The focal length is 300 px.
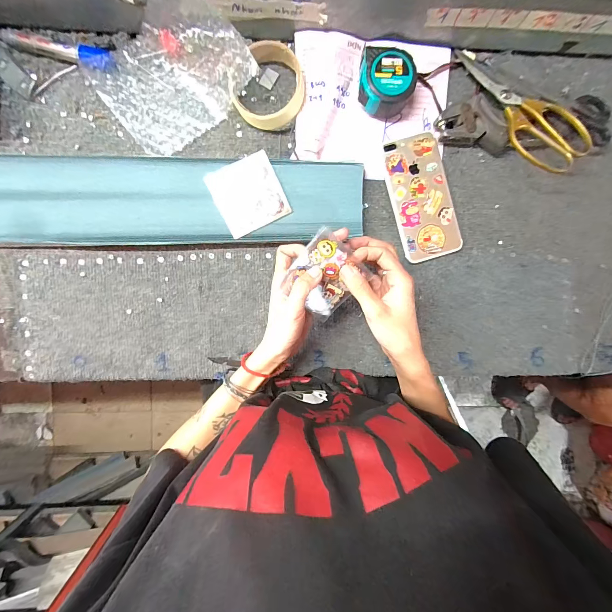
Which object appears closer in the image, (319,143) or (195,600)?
(195,600)

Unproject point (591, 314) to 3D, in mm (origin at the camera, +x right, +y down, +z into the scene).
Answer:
(385, 11, 410)

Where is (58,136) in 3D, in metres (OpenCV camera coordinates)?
(-0.292, -0.200, 0.360)

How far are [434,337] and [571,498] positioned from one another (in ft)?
5.24

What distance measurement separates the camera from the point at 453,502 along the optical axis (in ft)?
0.61

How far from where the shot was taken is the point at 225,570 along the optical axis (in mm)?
158

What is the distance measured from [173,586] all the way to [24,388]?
4.984 feet

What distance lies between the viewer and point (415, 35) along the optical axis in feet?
1.20

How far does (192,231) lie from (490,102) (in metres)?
0.39

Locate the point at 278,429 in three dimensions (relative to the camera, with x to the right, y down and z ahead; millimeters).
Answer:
(-20, 89, 220)

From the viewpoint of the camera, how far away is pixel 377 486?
19.5cm

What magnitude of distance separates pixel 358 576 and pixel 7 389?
1.62 meters

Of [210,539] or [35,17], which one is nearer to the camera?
[210,539]

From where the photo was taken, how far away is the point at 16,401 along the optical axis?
4.003ft

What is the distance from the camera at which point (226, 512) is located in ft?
0.58

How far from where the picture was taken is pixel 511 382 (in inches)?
53.39

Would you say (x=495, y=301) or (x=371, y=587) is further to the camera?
(x=495, y=301)

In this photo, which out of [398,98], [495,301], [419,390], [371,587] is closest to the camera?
[371,587]

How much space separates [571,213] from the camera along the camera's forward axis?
406 millimetres

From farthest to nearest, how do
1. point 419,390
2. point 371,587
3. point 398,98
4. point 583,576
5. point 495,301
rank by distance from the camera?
point 495,301 → point 398,98 → point 419,390 → point 583,576 → point 371,587

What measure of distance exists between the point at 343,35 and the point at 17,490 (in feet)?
5.25

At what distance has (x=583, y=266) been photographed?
40.9 centimetres

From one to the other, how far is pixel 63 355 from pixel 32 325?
0.05m
